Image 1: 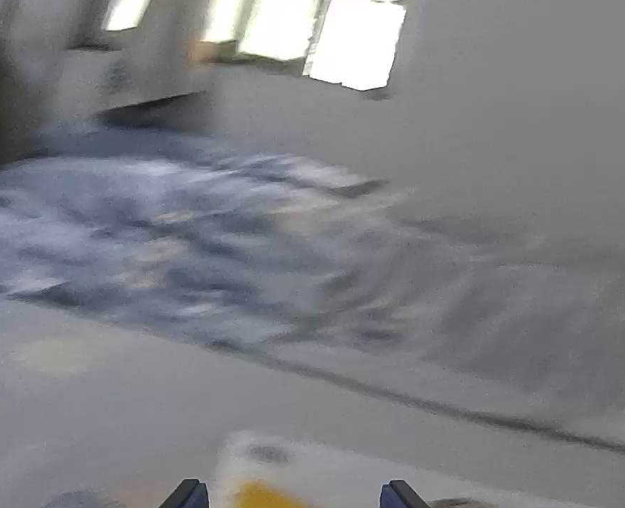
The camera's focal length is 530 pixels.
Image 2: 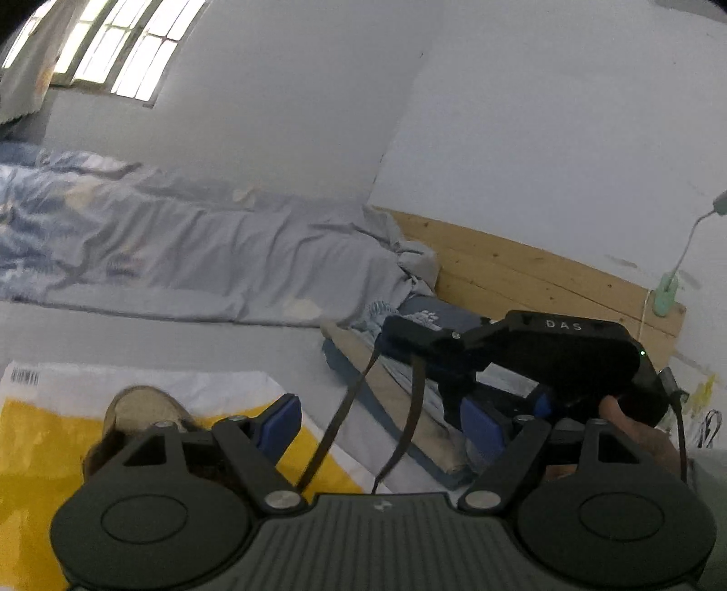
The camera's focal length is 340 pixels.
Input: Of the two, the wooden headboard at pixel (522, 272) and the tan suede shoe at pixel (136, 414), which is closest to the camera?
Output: The tan suede shoe
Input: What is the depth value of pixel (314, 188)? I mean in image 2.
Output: 1.472 meters
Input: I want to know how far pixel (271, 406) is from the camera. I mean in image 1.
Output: 0.506 meters
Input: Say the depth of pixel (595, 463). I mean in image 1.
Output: 0.584 meters
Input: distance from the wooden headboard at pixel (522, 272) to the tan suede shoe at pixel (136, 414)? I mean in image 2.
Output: 1.098 meters
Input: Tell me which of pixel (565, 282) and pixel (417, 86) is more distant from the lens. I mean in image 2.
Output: Pixel (417, 86)
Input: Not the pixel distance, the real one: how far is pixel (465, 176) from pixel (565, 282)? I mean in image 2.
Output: 0.641 meters
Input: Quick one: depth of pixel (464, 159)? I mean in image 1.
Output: 1.404 meters
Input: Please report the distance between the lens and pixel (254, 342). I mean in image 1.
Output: 0.658 meters
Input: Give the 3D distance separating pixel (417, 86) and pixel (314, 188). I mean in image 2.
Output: 0.845 meters
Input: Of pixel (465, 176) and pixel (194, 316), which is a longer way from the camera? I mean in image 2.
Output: Pixel (465, 176)
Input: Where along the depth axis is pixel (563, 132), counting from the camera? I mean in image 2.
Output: 1.015 meters
